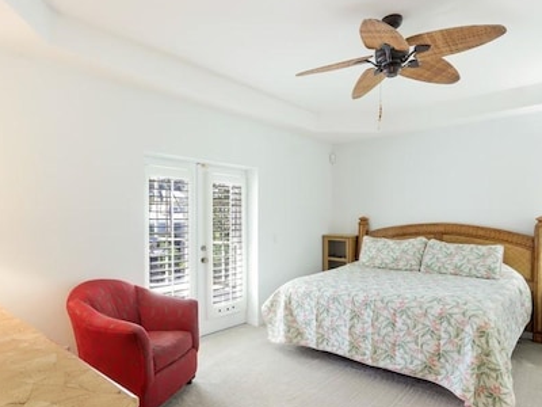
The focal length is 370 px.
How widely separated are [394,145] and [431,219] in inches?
44.7

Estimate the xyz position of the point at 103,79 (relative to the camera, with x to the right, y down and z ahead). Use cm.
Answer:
(-139, -102, 318)

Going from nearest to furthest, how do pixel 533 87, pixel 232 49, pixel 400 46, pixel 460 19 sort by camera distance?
pixel 400 46, pixel 460 19, pixel 232 49, pixel 533 87

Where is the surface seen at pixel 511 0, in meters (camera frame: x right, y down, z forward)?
(1.53, -1.28, 2.44)

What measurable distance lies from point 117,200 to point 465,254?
11.8ft

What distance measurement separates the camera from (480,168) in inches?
178

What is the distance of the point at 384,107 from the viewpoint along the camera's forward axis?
4762 mm

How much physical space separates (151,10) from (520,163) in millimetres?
4093

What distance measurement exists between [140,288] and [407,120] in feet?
12.5

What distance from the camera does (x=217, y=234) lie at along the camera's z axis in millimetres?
4240

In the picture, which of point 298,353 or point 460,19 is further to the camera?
point 298,353

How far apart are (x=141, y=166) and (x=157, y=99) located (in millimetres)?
651

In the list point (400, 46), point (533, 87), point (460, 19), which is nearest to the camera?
point (400, 46)

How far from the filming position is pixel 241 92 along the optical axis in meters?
4.05

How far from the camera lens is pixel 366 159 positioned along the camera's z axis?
18.1 feet

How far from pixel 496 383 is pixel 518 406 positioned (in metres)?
0.43

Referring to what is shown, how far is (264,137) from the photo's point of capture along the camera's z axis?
4.69 m

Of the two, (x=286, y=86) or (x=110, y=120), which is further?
(x=286, y=86)

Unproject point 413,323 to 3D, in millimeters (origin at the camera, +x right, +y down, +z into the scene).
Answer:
(1107, 934, 2819)

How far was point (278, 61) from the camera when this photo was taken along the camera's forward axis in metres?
3.38

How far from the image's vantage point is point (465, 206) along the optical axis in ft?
15.1

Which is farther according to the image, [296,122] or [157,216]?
[296,122]

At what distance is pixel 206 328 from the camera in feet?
13.4
